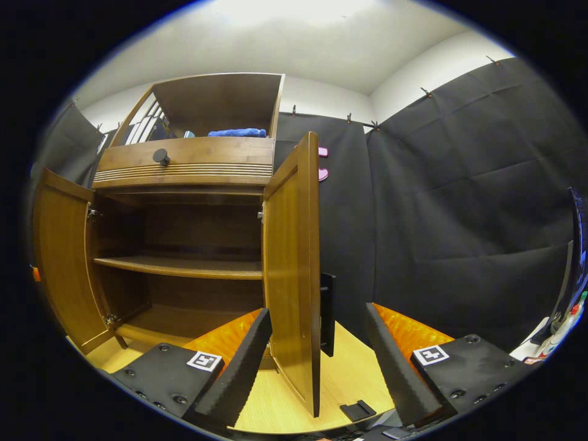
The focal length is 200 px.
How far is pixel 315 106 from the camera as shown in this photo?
6.818 ft

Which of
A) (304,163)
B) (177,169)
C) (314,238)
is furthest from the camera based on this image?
(177,169)

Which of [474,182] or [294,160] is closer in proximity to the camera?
[294,160]

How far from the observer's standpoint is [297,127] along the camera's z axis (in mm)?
1193

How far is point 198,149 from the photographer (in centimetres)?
44.6

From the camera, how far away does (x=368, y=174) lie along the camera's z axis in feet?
3.865

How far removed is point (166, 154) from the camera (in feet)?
1.269

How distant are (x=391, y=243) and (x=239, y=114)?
3.609ft

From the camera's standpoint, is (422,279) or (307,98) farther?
(307,98)

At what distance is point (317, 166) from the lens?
198 millimetres

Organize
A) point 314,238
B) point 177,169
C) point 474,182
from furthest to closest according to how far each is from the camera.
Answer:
point 474,182
point 177,169
point 314,238

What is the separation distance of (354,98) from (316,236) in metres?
2.984

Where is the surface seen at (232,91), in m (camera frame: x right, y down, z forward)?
(-0.279, -0.621, 0.633)

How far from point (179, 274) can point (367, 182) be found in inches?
45.33

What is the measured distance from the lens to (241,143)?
0.475m

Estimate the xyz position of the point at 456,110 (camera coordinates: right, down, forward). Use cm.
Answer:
(77.2, -63.3, 55.6)

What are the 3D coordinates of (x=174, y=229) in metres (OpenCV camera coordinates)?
(-0.494, 0.041, 0.701)

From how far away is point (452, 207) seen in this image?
24.88 inches

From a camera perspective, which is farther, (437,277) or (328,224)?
(328,224)

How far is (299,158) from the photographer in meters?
0.224

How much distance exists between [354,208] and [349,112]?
6.174 feet

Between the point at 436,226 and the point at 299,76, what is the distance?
2.914 metres

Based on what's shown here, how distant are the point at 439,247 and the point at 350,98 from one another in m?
2.635
